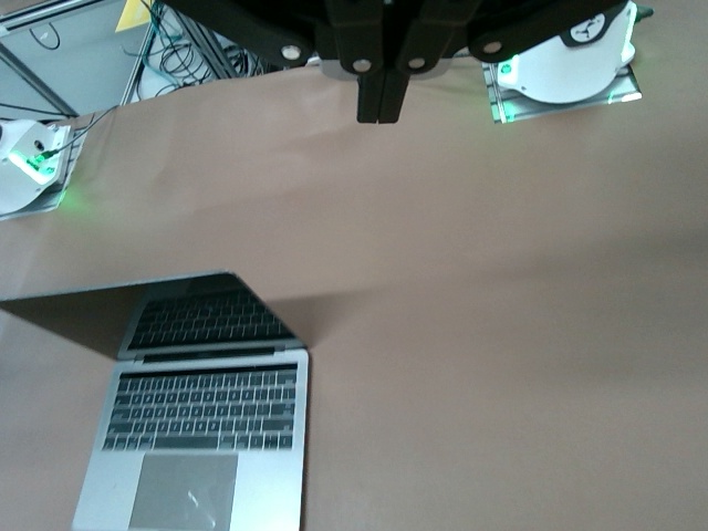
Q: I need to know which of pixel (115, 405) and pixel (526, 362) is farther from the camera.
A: pixel (115, 405)
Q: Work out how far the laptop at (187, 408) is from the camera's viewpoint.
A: 22.0 in
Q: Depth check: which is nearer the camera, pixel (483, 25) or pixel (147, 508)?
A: pixel (483, 25)
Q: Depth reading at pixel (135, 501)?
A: 20.5 in
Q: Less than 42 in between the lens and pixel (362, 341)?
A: yes
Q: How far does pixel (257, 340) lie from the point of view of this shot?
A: 21.0 in
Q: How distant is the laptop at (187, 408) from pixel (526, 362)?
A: 16.8 in
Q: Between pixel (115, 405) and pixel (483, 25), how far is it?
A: 25.9 in
